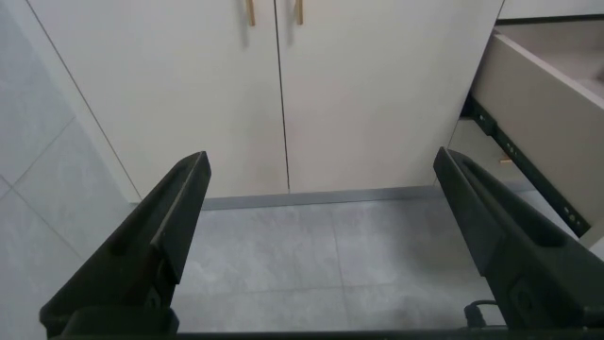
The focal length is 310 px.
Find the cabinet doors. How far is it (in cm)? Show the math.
Location: (377, 85)
Endpoints: (282, 95), (464, 95)
Size in pixels = 464 − 282 = 182 px
Actual size ≈ 41.5 cm
Distance = focal length × actual size / size in pixels = 310 × 41.5 / 182 = 70.7 cm
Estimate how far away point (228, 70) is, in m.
0.615
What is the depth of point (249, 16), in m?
0.528
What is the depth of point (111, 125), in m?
0.685
